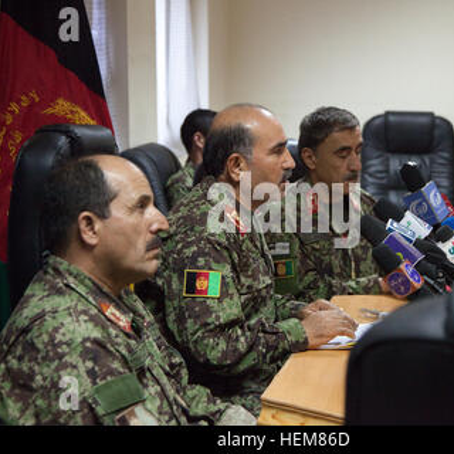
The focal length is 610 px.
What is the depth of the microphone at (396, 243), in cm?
147.7
